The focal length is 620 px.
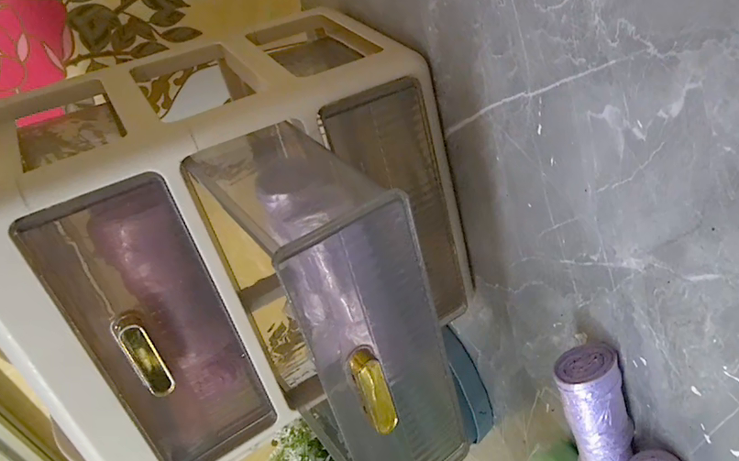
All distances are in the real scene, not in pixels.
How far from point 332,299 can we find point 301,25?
10.04 inches

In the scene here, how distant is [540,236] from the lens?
1.201ft

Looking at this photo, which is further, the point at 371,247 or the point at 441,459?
the point at 441,459

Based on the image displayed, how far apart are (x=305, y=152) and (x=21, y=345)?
0.162 meters

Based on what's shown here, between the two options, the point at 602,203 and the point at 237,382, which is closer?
the point at 602,203

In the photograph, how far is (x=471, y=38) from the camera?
1.129 ft

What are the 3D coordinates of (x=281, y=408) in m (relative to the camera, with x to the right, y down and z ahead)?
(-0.053, 0.112, 0.462)

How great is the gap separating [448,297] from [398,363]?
0.505 ft

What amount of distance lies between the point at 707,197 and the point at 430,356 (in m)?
0.175

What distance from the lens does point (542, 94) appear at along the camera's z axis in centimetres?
30.2

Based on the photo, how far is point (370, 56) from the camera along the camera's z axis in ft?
1.328

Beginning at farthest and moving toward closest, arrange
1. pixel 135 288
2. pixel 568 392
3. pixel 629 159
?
1. pixel 135 288
2. pixel 568 392
3. pixel 629 159

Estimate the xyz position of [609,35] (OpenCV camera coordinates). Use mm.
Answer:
(99, -76, 239)

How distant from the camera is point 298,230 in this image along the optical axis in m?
0.297

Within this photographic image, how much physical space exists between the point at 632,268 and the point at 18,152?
0.330 meters

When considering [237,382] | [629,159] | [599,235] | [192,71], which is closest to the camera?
[629,159]

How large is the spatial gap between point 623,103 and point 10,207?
0.287 metres

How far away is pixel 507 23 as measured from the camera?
305 millimetres

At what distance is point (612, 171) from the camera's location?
10.81 inches

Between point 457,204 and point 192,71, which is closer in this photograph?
point 457,204

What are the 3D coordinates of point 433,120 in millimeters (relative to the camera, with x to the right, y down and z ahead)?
(44, -68, 414)

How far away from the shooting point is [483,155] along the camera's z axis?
388mm

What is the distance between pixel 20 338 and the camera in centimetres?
37.2
